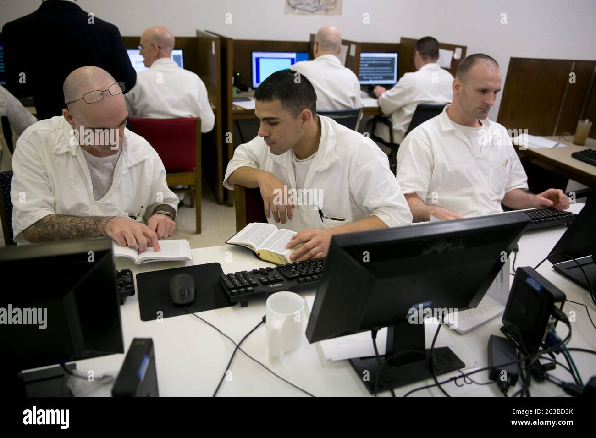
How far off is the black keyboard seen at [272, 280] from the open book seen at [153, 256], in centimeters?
34.8 centimeters

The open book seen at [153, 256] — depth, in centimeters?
152.0 centimeters

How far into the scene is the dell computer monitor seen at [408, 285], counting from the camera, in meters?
1.114 meters

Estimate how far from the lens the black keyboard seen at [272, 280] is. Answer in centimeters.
142.0 centimeters

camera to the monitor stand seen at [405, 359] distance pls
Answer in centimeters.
122.4 centimeters

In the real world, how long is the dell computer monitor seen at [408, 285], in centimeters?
49.8 centimeters

